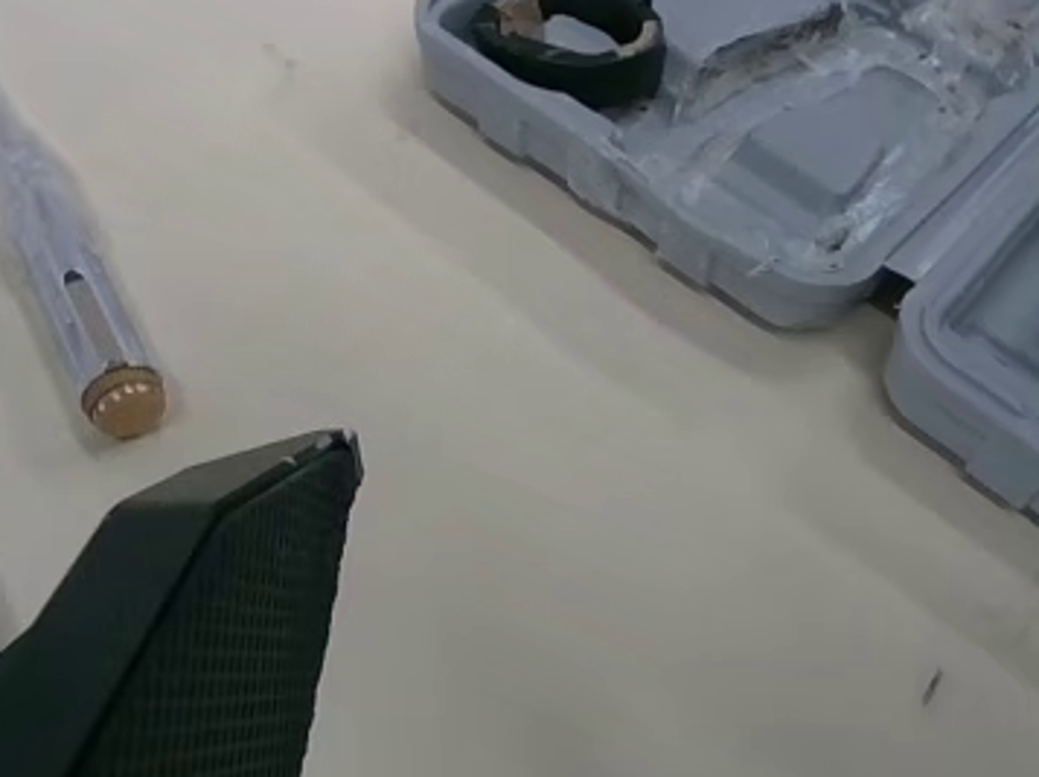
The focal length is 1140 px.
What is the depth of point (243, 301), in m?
0.22
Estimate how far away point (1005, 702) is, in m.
0.19
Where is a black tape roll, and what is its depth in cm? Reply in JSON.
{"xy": [621, 77], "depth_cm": 24.9}
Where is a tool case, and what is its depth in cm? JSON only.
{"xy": [953, 91], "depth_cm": 28.4}
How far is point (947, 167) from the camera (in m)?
0.26
